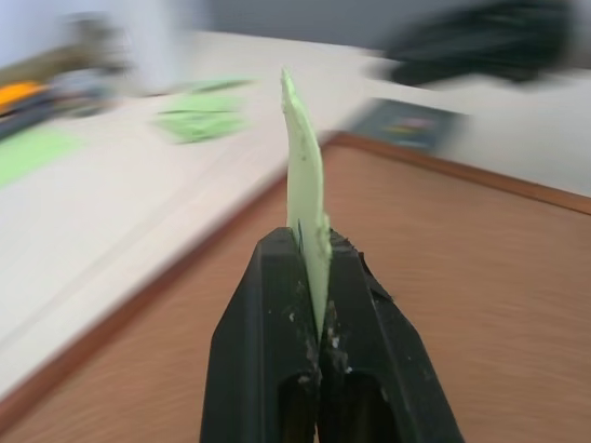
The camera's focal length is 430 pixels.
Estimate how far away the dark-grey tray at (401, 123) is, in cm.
44.5
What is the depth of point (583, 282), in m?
0.24
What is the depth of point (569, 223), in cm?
28.4
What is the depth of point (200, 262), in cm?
28.7
